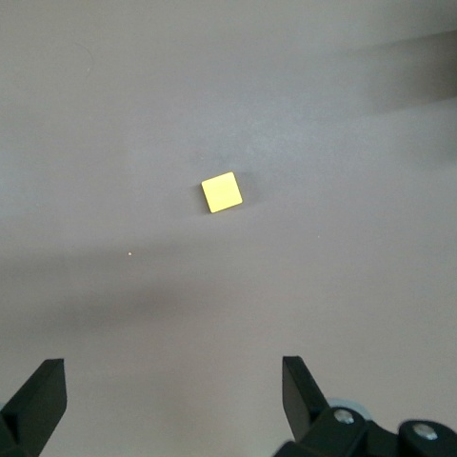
the yellow block lateral side vs the fingertips: right
hand-cam up/down offset from the tool axis to the yellow block (metres; positive means down): -0.070
the yellow block approach depth from the gripper tips (metres): 0.397
